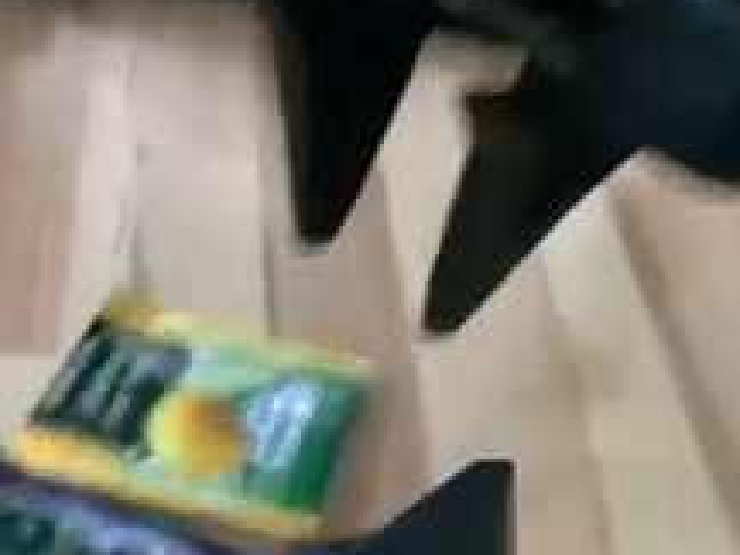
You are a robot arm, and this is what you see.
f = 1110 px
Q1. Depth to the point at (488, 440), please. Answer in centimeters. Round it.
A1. 33 centimeters.

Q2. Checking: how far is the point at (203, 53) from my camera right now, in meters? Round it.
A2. Looks like 0.45 meters.

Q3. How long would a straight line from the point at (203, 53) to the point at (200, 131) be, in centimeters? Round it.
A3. ~5 centimeters

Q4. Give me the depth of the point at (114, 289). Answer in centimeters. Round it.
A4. Close to 35 centimeters.

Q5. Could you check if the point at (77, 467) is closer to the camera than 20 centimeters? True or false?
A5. false

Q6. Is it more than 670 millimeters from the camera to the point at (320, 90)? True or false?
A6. false

